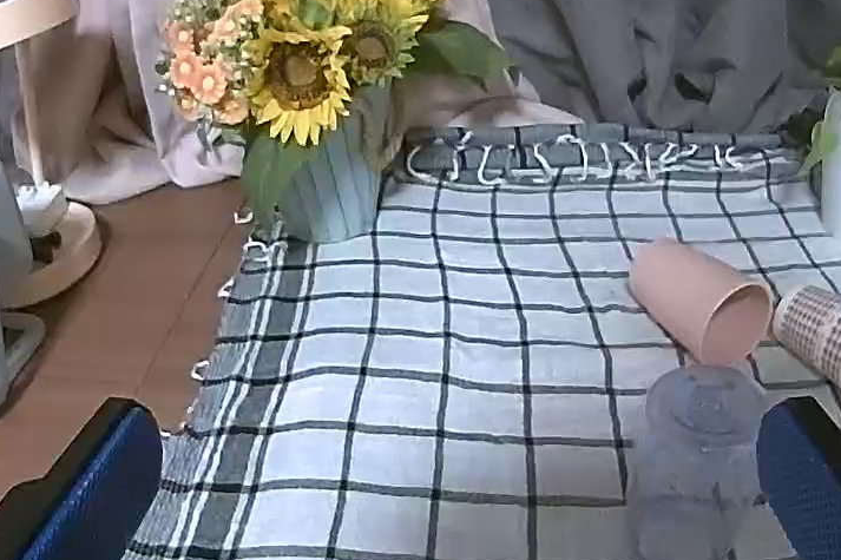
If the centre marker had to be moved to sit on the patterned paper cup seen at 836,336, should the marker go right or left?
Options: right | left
right
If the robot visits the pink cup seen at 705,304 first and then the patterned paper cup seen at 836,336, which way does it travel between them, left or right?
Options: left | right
right
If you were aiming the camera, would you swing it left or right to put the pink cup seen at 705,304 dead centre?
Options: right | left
right
